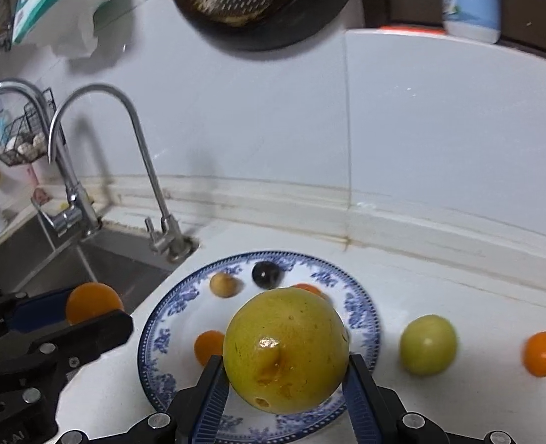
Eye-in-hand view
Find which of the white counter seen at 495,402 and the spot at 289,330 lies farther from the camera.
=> the white counter seen at 495,402
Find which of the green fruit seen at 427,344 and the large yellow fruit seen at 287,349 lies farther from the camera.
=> the green fruit
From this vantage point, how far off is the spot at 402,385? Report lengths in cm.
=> about 19.9 cm
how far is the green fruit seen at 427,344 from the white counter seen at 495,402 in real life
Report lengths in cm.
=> about 8.5 cm
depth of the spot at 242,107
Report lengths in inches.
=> about 14.3 in
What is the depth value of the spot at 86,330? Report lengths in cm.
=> about 11.4 cm
